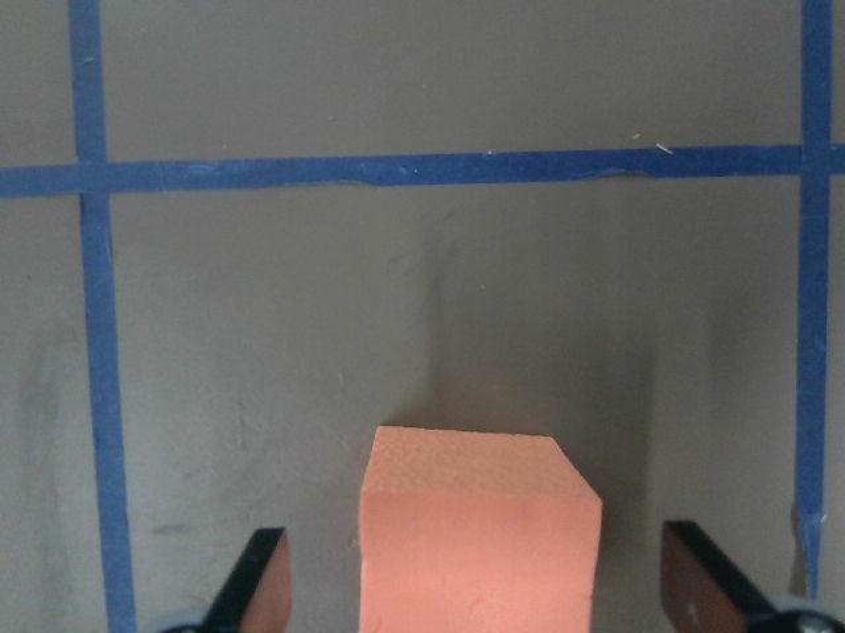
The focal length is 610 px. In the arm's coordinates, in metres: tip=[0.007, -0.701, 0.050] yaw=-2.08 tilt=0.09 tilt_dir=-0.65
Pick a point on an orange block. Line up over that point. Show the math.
Orange block: at (482, 521)
Where the gripper would land: (470, 539)
Error right in the picture: about 0.002 m
Error up in the picture: about 0.008 m
Picture right, in the arm's axes = (cos(yaw), sin(yaw)) = (cos(-2.08), sin(-2.08)) = (-0.487, -0.873)
Picture up, in the arm's axes = (-sin(yaw), cos(yaw)) = (0.873, -0.487)
Move = error right * picture right + error up * picture up = 0.002 * (-0.487, -0.873) + 0.008 * (0.873, -0.487) = (0.006, -0.006) m
Target = tip + move = (0.007, -0.701) + (0.006, -0.006) = (0.013, -0.707) m
Length of the move = sqrt(0.006^2 + (-0.006)^2) = 0.008 m
Lined up before moving (within 0.02 m)? 0.008 < 0.02, so yes
